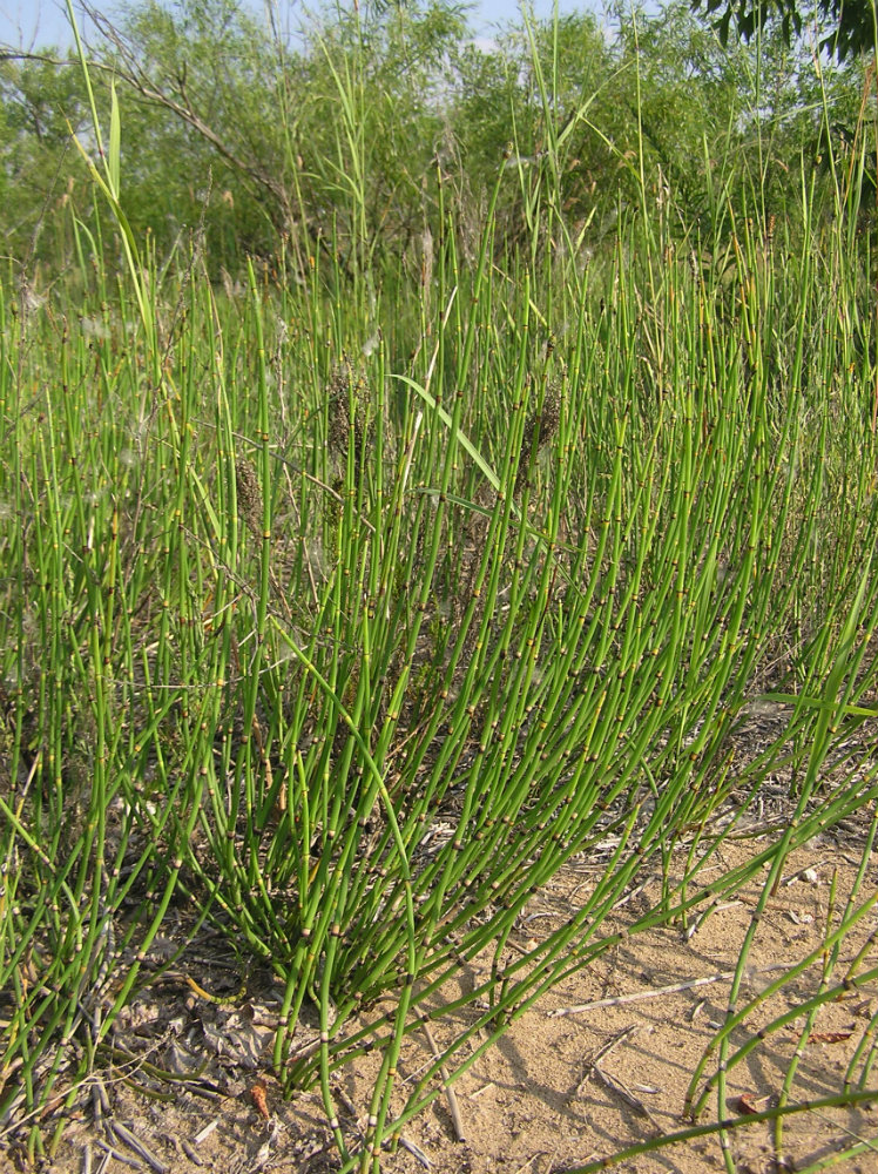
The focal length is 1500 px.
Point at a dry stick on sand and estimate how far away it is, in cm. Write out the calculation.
Pixel: (657, 992)
Edge pixels: (547, 1013), (784, 964)
Span in the image = √((784 − 547)² + (1013 − 964)²) = 242 px
Actual span ≈ 21.0 cm
Depth = focal length × actual span ÷ span in the image = 1500 × 21.0 ÷ 242 = 130.2 cm
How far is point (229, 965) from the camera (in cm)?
131.9
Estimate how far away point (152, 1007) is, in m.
1.270
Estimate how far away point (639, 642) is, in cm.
123.1
